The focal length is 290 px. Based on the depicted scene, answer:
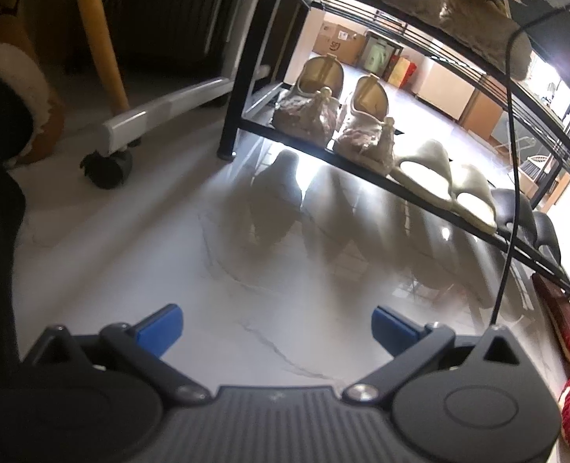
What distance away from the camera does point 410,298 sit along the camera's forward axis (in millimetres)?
289

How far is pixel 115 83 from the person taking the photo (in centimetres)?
26.8

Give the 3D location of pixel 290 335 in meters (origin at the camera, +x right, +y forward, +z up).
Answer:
(0.004, 0.215, -0.080)

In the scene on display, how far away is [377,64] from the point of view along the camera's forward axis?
243.7 cm

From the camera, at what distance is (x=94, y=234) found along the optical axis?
0.712ft

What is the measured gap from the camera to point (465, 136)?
184.2 cm

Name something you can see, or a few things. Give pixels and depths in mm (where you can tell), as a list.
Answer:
- black cable [517,192]
- floor [178,253]: 236 mm
- fleece-lined boot [10,100]

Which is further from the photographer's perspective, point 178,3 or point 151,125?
point 178,3

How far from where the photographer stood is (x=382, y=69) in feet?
8.048

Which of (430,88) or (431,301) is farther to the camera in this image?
(430,88)

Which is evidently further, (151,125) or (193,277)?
(151,125)

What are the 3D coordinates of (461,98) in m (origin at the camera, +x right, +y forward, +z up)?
(1.607, 2.078, 1.209)

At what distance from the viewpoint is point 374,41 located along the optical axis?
229.7 centimetres

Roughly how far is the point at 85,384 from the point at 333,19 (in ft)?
9.815

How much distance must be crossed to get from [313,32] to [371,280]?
856 millimetres

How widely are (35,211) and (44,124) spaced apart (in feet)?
0.380

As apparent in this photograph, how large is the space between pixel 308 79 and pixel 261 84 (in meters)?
0.188

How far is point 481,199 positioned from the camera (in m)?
0.374
